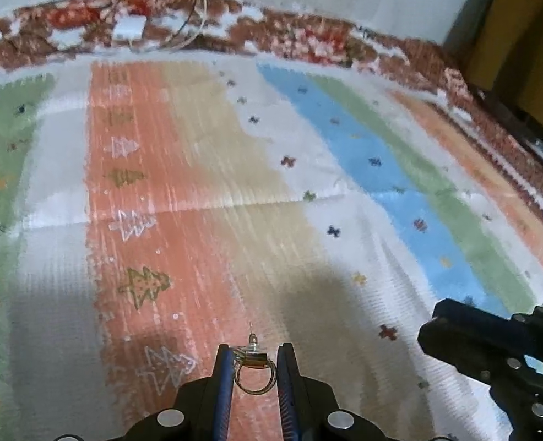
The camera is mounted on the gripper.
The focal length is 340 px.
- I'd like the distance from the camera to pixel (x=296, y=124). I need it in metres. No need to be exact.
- About 0.50 metres
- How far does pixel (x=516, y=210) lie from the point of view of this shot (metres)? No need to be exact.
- About 0.56 metres
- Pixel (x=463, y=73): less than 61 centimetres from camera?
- No
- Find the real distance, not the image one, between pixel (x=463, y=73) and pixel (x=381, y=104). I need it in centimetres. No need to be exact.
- About 64 centimetres
